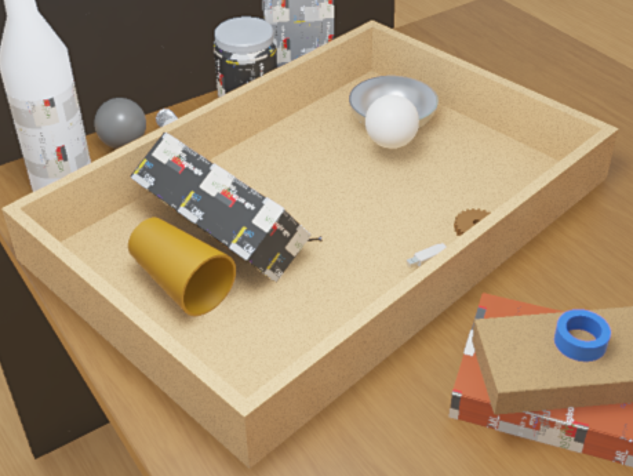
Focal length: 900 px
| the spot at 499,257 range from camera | 1003 mm |
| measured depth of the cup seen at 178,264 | 919 mm |
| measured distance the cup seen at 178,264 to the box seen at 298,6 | 468 mm |
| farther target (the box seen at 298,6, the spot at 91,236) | the box seen at 298,6 |
